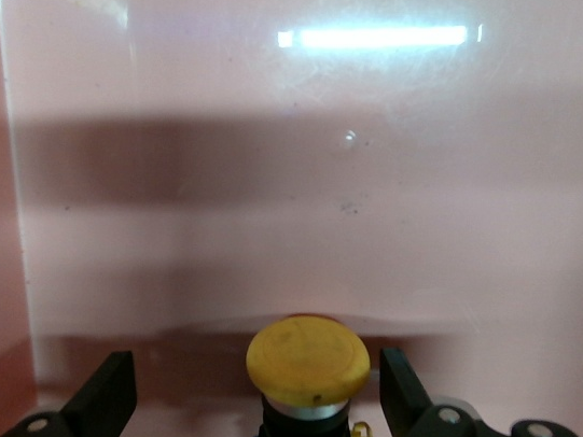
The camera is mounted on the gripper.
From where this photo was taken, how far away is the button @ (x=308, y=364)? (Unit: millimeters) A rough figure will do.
126
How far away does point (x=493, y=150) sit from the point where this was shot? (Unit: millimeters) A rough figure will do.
134
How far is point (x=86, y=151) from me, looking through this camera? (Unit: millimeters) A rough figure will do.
137
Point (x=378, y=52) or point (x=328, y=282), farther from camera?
point (x=328, y=282)
